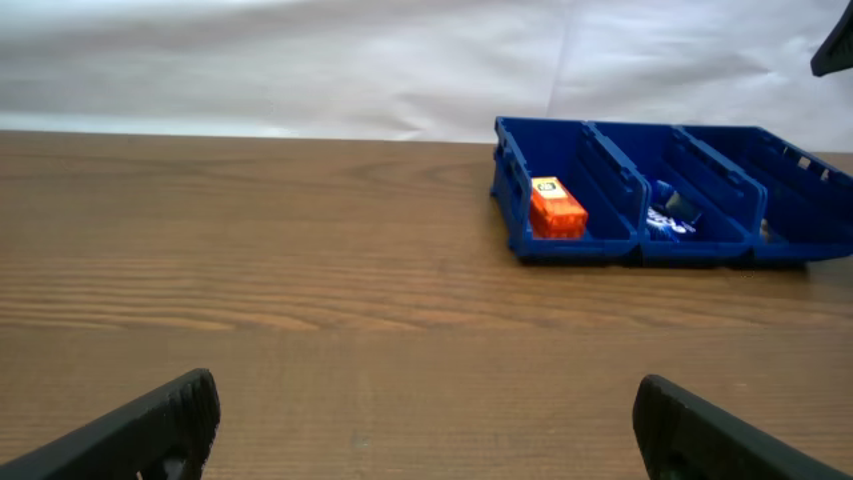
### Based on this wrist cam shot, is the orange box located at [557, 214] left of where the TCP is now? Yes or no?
No

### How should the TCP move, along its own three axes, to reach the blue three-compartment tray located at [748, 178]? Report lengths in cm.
Right: 26.3 cm, then down: 4.1 cm, then forward: 29.7 cm

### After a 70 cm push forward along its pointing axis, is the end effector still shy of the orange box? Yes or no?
No

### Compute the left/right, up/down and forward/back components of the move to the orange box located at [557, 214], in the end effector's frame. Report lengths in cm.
Right: 10.3 cm, then down: 7.2 cm, then forward: 28.1 cm

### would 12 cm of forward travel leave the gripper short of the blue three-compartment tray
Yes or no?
Yes

